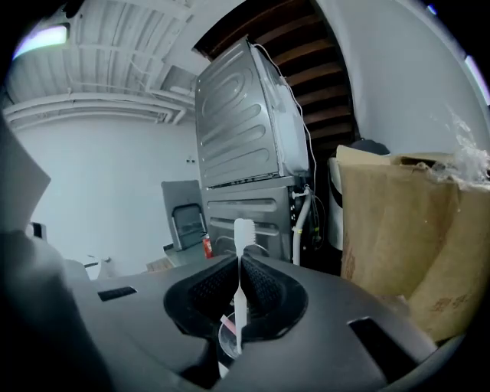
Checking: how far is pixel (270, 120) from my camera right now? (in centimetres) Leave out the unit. 36.4
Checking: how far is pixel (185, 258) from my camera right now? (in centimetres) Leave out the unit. 132.4
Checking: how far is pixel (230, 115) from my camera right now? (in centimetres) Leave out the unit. 45.3
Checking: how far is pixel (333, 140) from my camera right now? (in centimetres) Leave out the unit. 139.8
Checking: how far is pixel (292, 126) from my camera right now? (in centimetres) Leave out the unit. 36.3
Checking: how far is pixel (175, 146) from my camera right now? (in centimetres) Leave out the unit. 175.7
